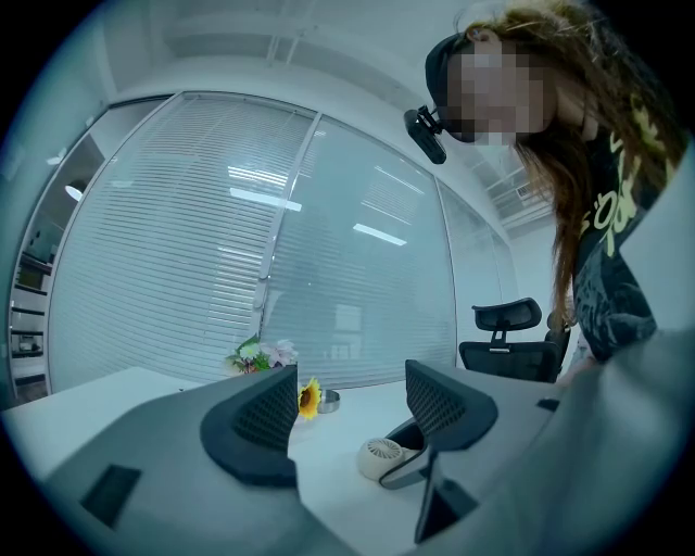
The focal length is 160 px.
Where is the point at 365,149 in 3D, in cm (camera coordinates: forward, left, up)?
(91.2, -10.8, 85.4)

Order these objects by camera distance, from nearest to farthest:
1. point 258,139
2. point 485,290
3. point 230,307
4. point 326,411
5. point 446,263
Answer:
1. point 326,411
2. point 230,307
3. point 258,139
4. point 446,263
5. point 485,290

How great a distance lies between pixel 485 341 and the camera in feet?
3.487

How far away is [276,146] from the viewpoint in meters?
0.645

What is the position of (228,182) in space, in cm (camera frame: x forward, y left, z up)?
(51.5, 48.3, 38.5)

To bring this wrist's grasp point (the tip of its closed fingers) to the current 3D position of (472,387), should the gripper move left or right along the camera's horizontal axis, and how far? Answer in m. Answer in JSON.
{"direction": "right", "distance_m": 0.039}

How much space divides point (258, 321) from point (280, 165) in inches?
26.59

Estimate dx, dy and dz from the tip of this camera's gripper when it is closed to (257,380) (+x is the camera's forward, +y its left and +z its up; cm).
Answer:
(-4.6, 5.1, 0.6)

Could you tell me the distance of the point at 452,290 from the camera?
0.949 meters

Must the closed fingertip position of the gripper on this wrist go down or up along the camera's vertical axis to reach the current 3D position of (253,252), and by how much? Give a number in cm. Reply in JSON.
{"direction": "up", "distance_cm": 14.4}

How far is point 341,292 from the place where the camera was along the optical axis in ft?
2.082

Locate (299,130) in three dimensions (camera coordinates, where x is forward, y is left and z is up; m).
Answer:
(0.726, 0.285, 0.847)

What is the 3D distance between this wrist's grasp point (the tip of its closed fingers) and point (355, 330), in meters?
0.537

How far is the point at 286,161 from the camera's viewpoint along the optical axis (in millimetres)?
647

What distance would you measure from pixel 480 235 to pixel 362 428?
6.337 ft

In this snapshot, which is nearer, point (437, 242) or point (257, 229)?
point (257, 229)

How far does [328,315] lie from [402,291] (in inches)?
15.02

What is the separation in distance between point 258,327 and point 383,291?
0.516 meters

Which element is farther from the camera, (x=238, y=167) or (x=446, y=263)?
(x=446, y=263)

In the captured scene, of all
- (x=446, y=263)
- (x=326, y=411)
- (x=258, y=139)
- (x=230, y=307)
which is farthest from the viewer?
(x=446, y=263)

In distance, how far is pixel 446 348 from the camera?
82.7cm

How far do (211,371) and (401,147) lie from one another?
5.819 feet

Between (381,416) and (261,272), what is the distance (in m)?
0.564

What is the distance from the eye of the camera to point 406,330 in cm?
73.0

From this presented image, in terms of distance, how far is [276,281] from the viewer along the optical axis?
0.536 m

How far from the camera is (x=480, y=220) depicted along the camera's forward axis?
152.6cm

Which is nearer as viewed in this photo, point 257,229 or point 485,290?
point 257,229
